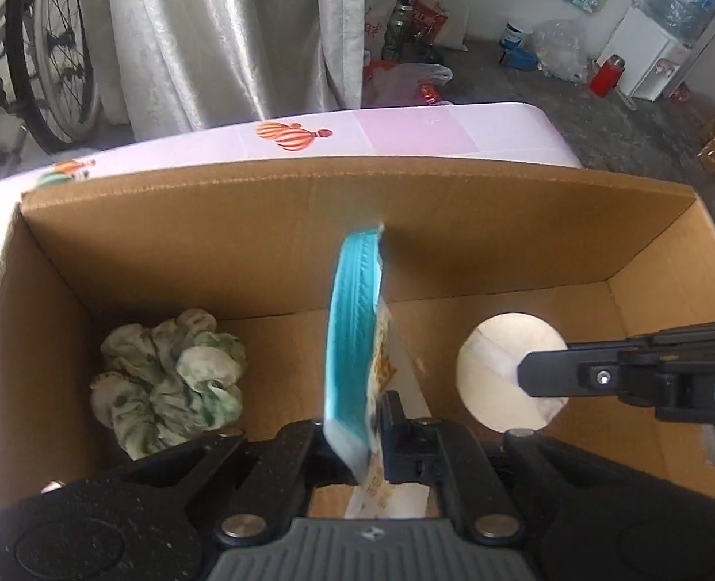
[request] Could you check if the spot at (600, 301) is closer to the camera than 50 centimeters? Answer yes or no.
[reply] Yes.
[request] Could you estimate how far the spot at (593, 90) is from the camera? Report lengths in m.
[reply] 1.37 meters.
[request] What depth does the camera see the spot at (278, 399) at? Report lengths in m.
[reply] 0.23 meters.
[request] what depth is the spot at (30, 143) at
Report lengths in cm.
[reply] 61 centimeters.
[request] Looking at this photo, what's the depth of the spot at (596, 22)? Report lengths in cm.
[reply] 130 centimeters.
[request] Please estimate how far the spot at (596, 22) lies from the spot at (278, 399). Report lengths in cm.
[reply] 187 centimeters.
